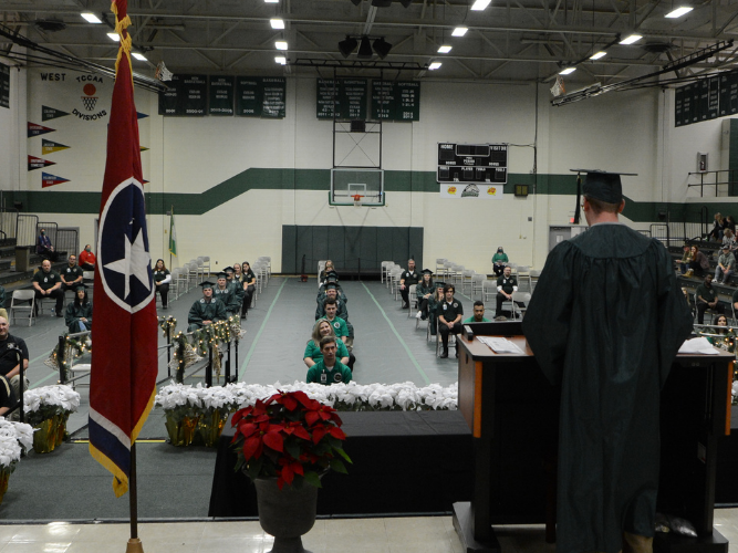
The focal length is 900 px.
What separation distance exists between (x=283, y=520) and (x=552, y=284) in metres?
1.66

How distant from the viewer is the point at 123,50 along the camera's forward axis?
405 cm

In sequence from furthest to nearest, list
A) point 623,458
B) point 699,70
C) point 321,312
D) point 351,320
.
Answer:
point 699,70 > point 351,320 > point 321,312 > point 623,458

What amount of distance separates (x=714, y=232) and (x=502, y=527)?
24659 mm

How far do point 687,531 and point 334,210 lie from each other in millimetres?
26580

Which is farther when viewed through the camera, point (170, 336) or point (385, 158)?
point (385, 158)

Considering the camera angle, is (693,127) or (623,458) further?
(693,127)

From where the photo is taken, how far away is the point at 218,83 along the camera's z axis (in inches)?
1117

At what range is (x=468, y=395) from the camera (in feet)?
14.2

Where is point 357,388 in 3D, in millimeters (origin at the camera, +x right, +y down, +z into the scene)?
(-87, 1027, 8294)

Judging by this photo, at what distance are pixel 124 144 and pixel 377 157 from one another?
26.3 metres

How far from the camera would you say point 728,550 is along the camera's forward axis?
13.9 ft

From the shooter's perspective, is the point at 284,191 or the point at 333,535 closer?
the point at 333,535

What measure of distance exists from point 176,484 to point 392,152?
23374 mm

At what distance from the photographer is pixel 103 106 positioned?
97.3 ft

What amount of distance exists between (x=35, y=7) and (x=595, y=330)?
56.6ft

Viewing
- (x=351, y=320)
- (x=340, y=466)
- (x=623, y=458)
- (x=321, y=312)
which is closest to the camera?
(x=623, y=458)

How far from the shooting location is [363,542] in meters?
4.53

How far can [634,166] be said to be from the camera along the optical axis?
30.3 m

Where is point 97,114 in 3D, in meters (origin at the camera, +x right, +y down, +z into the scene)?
(-8.46, -5.13, 29.69)

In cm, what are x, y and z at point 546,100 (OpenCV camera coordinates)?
(599, -597, 2986)

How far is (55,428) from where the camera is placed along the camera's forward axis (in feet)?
27.9

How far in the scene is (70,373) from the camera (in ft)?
37.8
